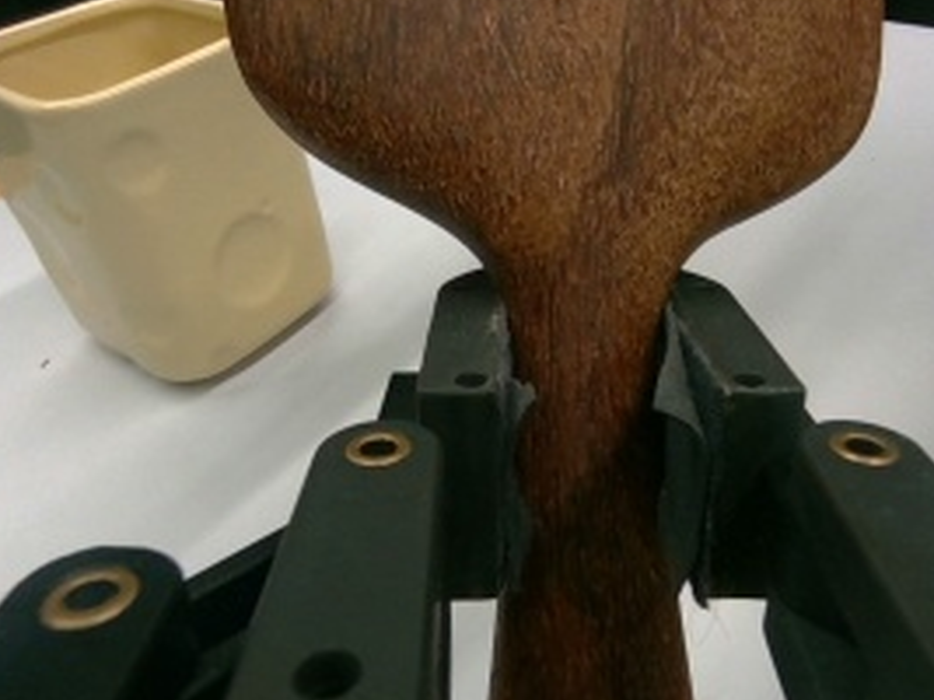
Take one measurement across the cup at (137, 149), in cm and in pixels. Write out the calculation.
True span ~ 13.0 cm
Endpoints: (61, 13), (250, 352)
Apparent span = sqrt((250 - 61)**2 + (352 - 13)**2) = 388 px
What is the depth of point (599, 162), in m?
0.096
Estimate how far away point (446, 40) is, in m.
0.093
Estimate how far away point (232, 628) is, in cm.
7.2
